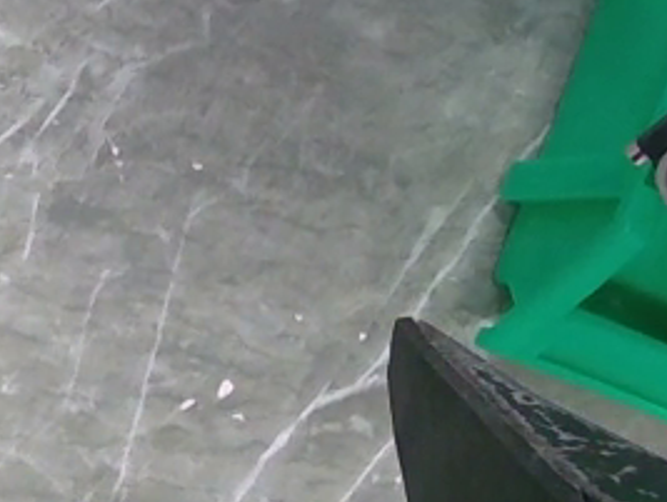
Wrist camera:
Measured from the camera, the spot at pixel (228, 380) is 31.4 cm away.
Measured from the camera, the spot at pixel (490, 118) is 34.3 cm away.
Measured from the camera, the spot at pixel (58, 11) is 29.3 cm away.
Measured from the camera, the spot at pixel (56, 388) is 29.6 cm away.
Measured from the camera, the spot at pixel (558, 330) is 30.4 cm away.
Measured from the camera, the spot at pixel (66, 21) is 29.4 cm away.
